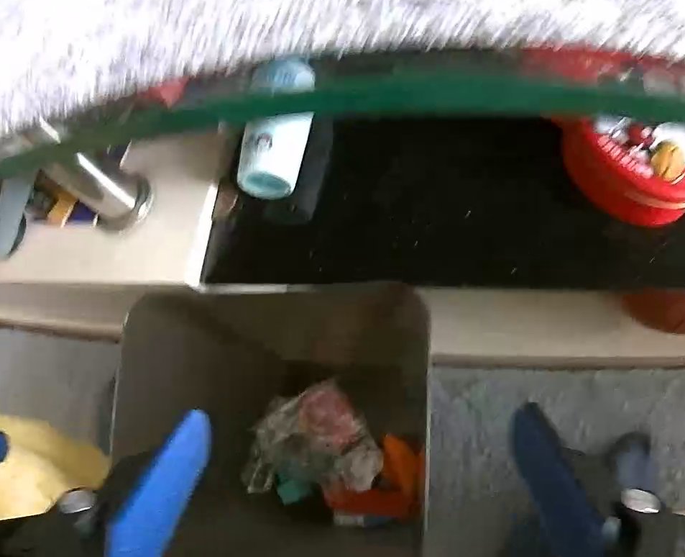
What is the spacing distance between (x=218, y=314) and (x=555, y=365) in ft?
1.021

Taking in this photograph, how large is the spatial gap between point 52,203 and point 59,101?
10.72 inches

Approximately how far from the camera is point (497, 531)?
1.167 feet

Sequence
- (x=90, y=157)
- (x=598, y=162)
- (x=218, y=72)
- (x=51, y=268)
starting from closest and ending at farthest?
(x=218, y=72) < (x=598, y=162) < (x=90, y=157) < (x=51, y=268)

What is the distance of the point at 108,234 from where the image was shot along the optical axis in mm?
303

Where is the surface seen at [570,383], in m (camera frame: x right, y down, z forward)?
(0.225, 0.102, 0.389)

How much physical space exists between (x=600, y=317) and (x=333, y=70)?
0.340 m

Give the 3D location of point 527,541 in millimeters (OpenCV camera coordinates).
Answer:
(178, 252, 345)

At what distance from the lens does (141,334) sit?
0.262 metres

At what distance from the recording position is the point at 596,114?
0.080 m

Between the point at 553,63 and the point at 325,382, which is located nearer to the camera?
the point at 553,63

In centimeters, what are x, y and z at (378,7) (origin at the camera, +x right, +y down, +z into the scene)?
(0.8, -6.4, 9.0)

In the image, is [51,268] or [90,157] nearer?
[90,157]

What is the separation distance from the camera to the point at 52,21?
150 millimetres

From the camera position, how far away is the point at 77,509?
0.071 metres

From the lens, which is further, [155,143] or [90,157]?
[155,143]

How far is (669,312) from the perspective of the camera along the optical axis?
0.885 feet

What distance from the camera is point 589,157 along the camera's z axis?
215 mm

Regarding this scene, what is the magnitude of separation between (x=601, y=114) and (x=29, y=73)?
194mm

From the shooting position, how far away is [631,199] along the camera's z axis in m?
0.208

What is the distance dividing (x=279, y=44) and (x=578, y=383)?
0.416 m

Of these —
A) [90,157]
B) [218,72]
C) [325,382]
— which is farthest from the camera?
[325,382]
